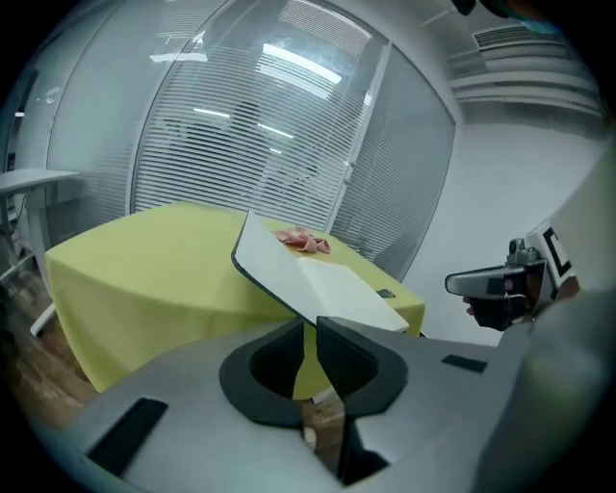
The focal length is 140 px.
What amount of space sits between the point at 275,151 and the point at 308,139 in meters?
0.17

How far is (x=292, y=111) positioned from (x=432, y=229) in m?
1.53

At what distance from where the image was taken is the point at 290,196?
68.4cm

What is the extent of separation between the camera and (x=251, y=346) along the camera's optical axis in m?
0.06

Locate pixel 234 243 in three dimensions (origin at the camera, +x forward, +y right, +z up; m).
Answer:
(0.305, -0.168, 0.007)

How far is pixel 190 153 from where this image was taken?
0.45 metres

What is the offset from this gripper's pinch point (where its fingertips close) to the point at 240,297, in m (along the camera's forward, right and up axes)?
(0.054, -0.093, -0.010)

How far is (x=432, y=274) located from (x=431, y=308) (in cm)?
33.7

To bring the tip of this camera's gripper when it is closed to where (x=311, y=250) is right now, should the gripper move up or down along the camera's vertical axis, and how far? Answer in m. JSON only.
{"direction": "up", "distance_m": 0.040}

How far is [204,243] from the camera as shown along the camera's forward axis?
255mm

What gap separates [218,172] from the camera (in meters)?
0.53

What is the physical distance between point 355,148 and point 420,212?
86.7cm

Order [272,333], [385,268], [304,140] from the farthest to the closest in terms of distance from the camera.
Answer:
[385,268]
[304,140]
[272,333]

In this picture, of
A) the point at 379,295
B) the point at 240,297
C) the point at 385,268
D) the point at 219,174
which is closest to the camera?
the point at 240,297

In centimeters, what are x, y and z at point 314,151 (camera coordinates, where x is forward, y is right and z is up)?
(63.6, 2.6, 46.3)

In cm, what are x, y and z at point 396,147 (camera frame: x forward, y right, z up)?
(78.2, 58.8, 66.5)

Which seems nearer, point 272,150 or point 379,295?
point 379,295

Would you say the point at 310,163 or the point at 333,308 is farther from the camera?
the point at 310,163

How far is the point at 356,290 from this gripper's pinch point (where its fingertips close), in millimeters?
164

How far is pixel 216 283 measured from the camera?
0.553 feet

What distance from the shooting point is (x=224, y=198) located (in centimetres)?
58.1

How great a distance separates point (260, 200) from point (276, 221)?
0.13 m

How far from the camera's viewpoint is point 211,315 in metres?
0.13

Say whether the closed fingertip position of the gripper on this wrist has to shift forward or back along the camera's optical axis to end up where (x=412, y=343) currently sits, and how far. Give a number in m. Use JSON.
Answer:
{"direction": "back", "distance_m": 0.055}

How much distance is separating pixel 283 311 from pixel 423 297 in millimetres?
1623

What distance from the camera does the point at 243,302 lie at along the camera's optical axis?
15.8 cm
